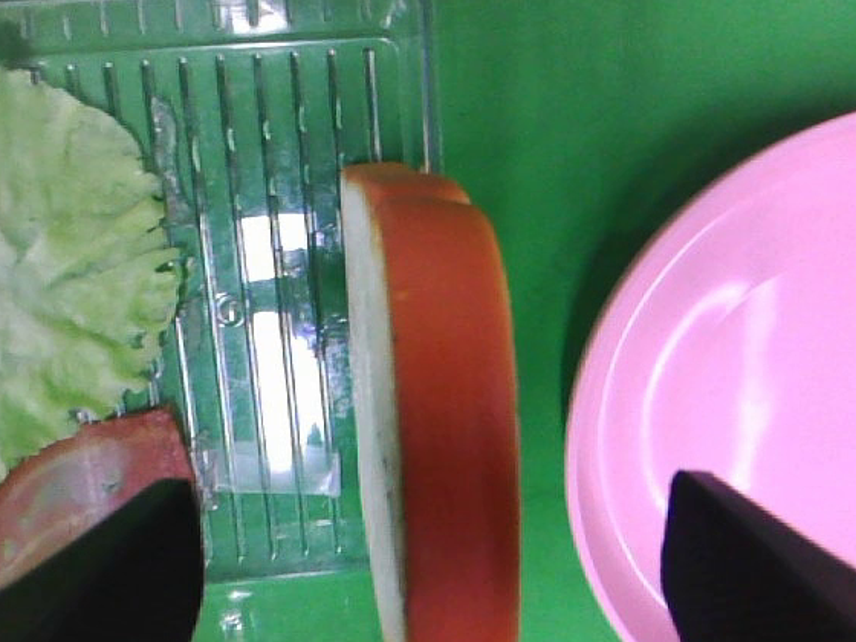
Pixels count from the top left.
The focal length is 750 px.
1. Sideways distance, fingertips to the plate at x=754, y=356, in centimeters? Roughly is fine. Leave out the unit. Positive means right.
+11
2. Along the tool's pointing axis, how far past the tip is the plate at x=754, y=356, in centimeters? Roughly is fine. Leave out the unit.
12
